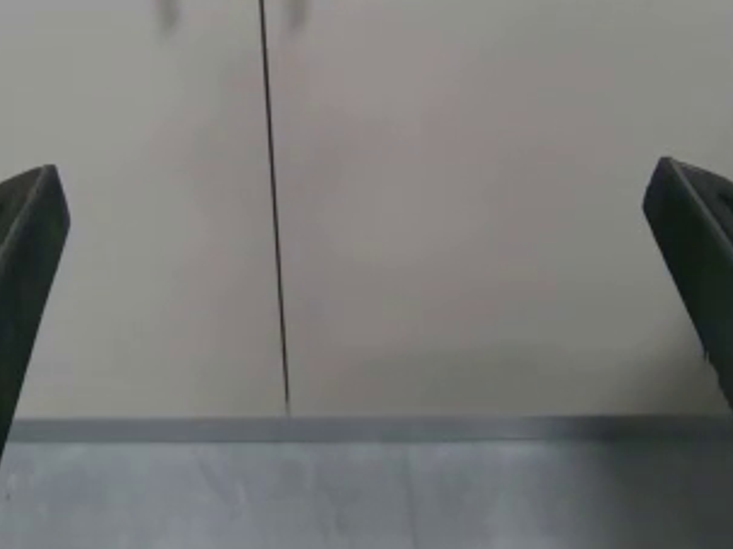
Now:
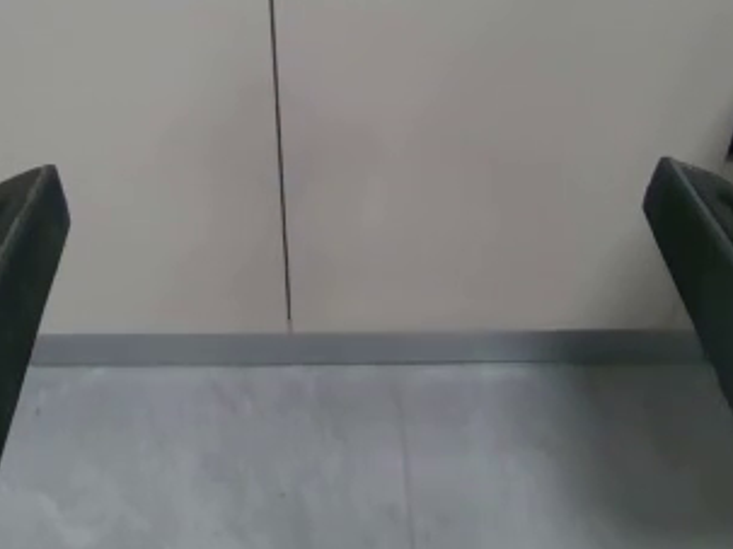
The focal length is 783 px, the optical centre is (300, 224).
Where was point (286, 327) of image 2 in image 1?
[284, 411]
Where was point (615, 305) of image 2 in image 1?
[651, 390]
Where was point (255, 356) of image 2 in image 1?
[249, 433]
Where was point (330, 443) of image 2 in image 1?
[332, 538]
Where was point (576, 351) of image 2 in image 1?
[603, 427]
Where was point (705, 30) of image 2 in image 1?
out of view
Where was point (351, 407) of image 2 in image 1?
[356, 494]
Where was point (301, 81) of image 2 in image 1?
[300, 153]
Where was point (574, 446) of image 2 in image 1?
[604, 542]
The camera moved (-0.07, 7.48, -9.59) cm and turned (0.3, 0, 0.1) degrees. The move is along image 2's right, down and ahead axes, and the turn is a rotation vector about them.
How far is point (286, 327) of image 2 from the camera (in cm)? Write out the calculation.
In image 1: (284, 411)
Lens distortion: small
With the camera's turn undone = (284, 411) rotated by (-0.3, 0, -0.1) degrees = (284, 415)
Disparity in y = 415 − 327 = 88 px
Pixels from centre = 415 − 224 = 191 px
Depth = (focal length × move down − pixels from centre × move ahead) / disparity = (783 × 7.48 − 191 × (-9.59)) / 88 = (5856.84 − (-1831.69)) / 88 = 7688.53 / 88 = 87.4 cm
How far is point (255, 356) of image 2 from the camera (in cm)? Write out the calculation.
In image 1: (249, 433)
Lens distortion: small
With the camera's turn undone = (249, 433) rotated by (-0.3, 0, -0.1) degrees = (249, 437)
Disparity in y = 437 − 356 = 81 px
Pixels from centre = 437 − 224 = 213 px
Depth = (focal length × move down − pixels from centre × move ahead) / disparity = (783 × 7.48 − 213 × (-9.59)) / 81 = (5856.84 − (-2042.67)) / 81 = 7899.51 / 81 = 97.5 cm
